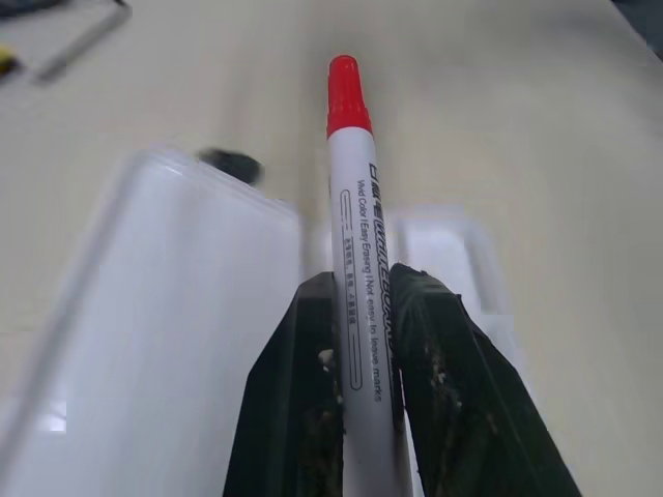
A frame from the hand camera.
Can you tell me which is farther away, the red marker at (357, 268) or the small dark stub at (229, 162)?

the small dark stub

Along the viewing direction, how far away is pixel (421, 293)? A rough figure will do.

76 millimetres

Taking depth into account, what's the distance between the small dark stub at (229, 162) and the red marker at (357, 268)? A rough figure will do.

187 millimetres

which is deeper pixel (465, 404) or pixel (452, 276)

pixel (452, 276)

